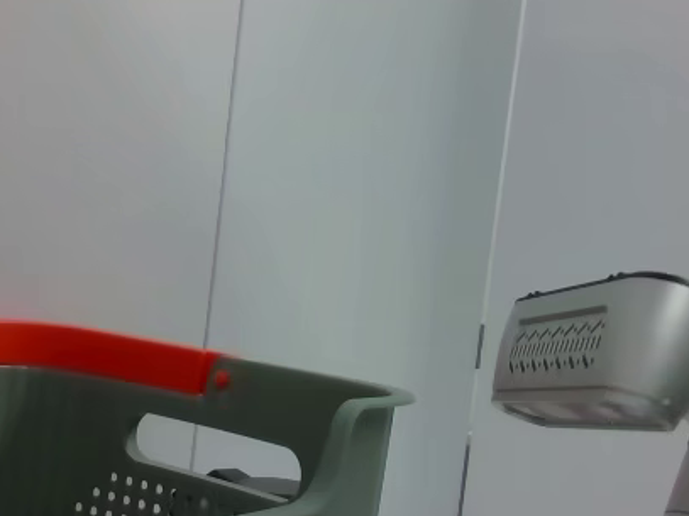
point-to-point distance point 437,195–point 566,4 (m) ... 0.23
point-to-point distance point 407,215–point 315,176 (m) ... 0.13
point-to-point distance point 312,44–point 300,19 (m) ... 0.02
